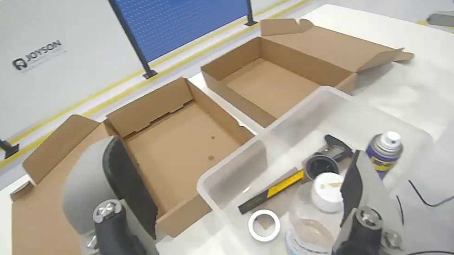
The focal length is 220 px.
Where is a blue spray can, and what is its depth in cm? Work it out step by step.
Position in the image: (384, 150)
Edge pixels: (371, 140), (396, 161)
Size in the image = sqrt((396 - 371)^2 + (161 - 140)^2) = 33 px
Real size: about 4.3 cm
Distance = focal length * real size / size in the image = 220 * 4.3 / 33 = 28.7 cm
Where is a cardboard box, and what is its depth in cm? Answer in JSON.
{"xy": [264, 77], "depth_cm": 62.0}
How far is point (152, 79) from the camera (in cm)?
231.3
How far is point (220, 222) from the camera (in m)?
0.371
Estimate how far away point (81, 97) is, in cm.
218.0
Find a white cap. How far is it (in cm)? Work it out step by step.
Position in the image: (326, 196)
Edge pixels: (327, 172), (327, 212)
Size in the image = 212 - 172 = 40 px
Real size: about 3.4 cm
Distance = focal length * real size / size in the image = 220 * 3.4 / 40 = 18.7 cm
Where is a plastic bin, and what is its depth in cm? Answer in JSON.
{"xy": [280, 149], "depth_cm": 42.1}
